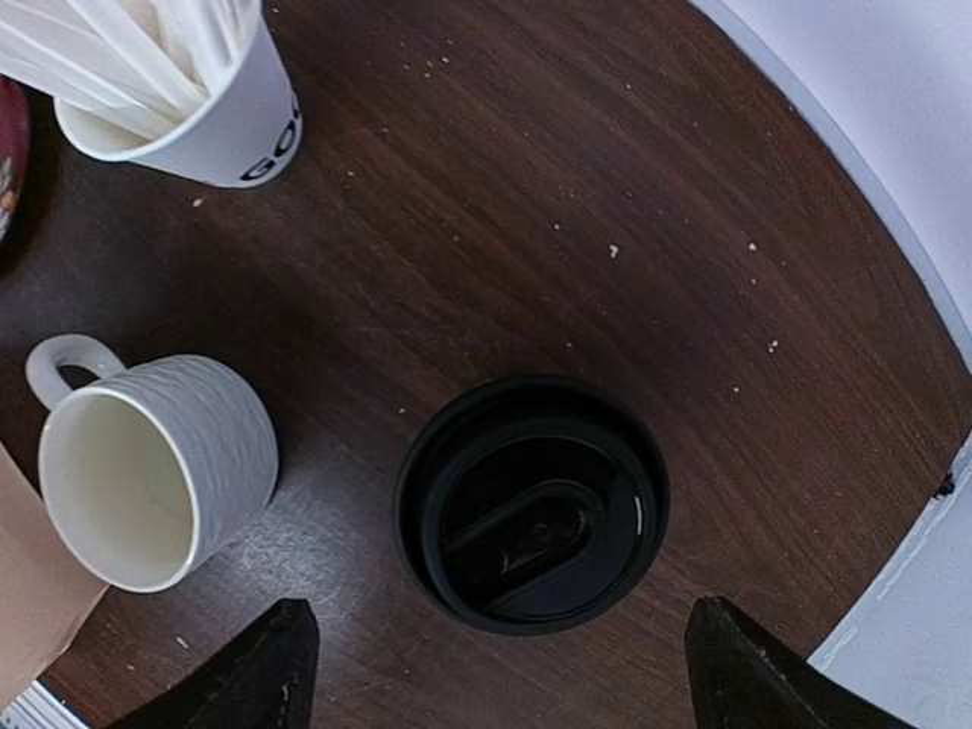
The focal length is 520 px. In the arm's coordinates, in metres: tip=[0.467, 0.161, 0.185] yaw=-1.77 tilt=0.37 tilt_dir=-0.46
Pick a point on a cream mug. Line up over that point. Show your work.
Cream mug: pixel (160, 459)
Spot straight below the gripper: (483, 541)
Offset right in the image ≈ -0.174 m
Offset up in the image ≈ -0.006 m (measured in the arm's xy plane; from this camera angle, the point appears above the landing spot)
Image right, in the arm's axes = (cos(yaw), sin(yaw)) = (cos(-1.77), sin(-1.77)) = (-0.198, -0.980)
Image up, in the arm's axes = (-sin(yaw), cos(yaw)) = (0.980, -0.198)
Move = offset right * image right + offset up * image up = -0.174 * (-0.198, -0.980) + (-0.006) * (0.980, -0.198) = (0.029, 0.172) m
Goal = tip + move = (0.467, 0.161) + (0.029, 0.172) = (0.496, 0.333) m
Distance to move = sqrt(0.029^2 + 0.172^2) = 0.174 m
Lined up before moving (within 0.02 m)? 0.174 >= 0.02, so no
